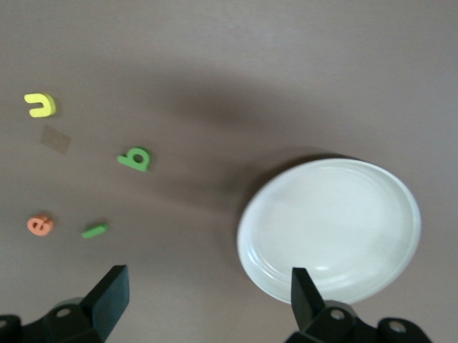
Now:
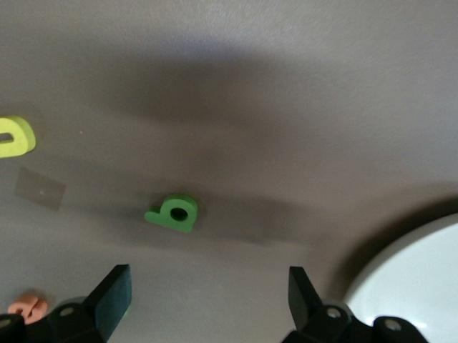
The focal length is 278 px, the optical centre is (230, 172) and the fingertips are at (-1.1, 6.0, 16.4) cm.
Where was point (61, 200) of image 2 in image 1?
[67, 147]
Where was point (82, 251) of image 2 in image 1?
[77, 183]
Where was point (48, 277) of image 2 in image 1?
[54, 202]
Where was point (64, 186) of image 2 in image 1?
[70, 139]
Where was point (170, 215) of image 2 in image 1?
[133, 159]
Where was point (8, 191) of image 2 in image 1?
[34, 139]
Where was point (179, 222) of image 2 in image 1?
[138, 163]
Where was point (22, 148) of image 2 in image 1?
[47, 112]
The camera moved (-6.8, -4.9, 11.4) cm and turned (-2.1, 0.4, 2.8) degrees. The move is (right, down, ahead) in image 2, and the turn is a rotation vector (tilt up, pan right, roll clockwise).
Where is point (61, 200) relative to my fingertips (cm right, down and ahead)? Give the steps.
Same point in image 1: (67, 147)
Lens distortion: small
Without the rotation = (67, 147) rotated by (2.1, -0.4, -2.8) degrees = (63, 145)
Disparity in y = 145 − 200 = -55 px
Pixels from centre = 145 − 172 = -27 px
Depth = (focal length × move down − pixels from centre × move ahead) / disparity = (278 × (-4.9) − (-27) × 11.4) / (-55) = (-1362.2 − (-307.8)) / (-55) = -1054.4 / (-55) = 19.2 cm
Right of the camera ≈ -11.9 cm
Down from the camera ≈ 1.9 cm
Offset = (right, down, depth) − fingertips = (-11.9, 1.9, 19.2) − (-1.1, 6.0, 16.4) = (-10.8, -4.1, 2.8) cm
Between the fingers? no
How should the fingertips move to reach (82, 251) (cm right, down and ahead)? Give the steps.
Same point in image 1: (77, 183)
Lens distortion: small
Without the rotation = (77, 183) rotated by (2.1, -0.4, -2.8) degrees = (75, 180)
Disparity in y = 180 − 251 = -71 px
Pixels from centre = 180 − 172 = 8 px
Depth = (focal length × move down − pixels from centre × move ahead) / disparity = (278 × (-4.9) − 8 × 11.4) / (-71) = (-1362.2 − 91.2) / (-71) = -1453.4 / (-71) = 20.5 cm
Right of the camera = (x − centre x) × depth / focal length = (82 − 230) × 20.5 / 278 = -10.9 cm
Down from the camera = (y − centre y) × depth / focal length = (251 − 172) × 20.5 / 278 = 5.8 cm
Offset = (right, down, depth) − fingertips = (-10.9, 5.8, 20.5) − (-1.1, 6.0, 16.4) = (-9.8, -0.2, 4.1) cm
Between the fingers? no
